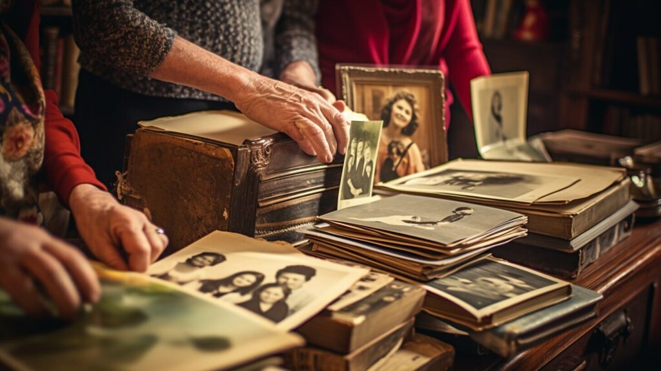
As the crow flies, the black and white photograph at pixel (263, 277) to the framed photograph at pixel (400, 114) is 53.5 cm.
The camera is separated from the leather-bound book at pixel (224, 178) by 114.1 cm.
